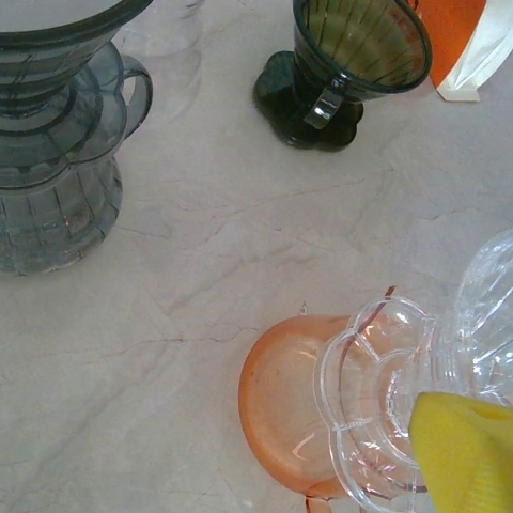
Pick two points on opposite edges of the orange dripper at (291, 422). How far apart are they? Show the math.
Real size ≈ 10.3 cm
Opposite edges: (290, 489), (294, 316)
Apparent size = √((294 − 290)² + (489 − 316)²) = 173 px
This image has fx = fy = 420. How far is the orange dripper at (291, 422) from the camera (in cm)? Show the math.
Distance from the camera = focal length × real size / apparent size = 420 × 10.3 / 173 = 25.0 cm
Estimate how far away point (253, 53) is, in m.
0.358
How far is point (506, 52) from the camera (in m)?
0.387
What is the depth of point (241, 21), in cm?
36.8
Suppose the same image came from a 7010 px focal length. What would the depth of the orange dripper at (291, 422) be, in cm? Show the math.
Distance from the camera = focal length × real size / apparent size = 7010 × 10.3 / 173 = 417.4 cm
